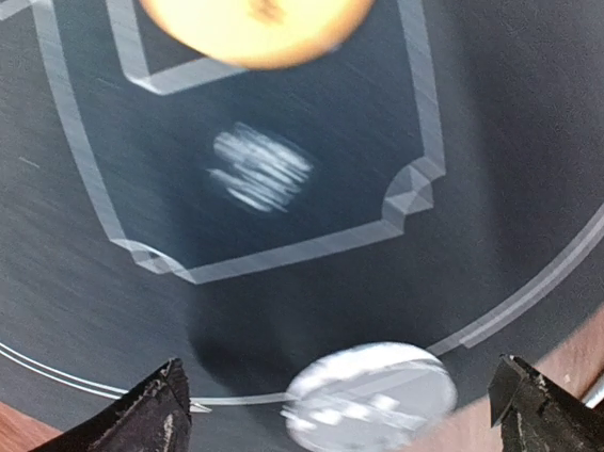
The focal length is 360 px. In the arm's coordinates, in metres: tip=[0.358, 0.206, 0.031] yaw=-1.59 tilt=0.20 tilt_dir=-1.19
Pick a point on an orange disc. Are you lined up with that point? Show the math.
Orange disc: at (258, 4)
Spot straight below the gripper: (333, 347)
Gap right in the image ≈ -0.015 m
Gap up in the image ≈ 0.098 m
Image right, in the arm's axes = (cos(yaw), sin(yaw)) = (cos(-1.59), sin(-1.59)) = (-0.019, -1.000)
Image up, in the arm's axes = (-sin(yaw), cos(yaw)) = (1.000, -0.019)
Move = gap right × image right + gap up × image up = -0.015 × (-0.019, -1.000) + 0.098 × (1.000, -0.019) = (0.098, 0.013) m
Target = tip + move = (0.358, 0.206) + (0.098, 0.013) = (0.456, 0.219) m
Distance to move = √(0.098² + 0.013²) = 0.099 m
Lined up (within 0.02 m)? 0.099 ≥ 0.02, so no
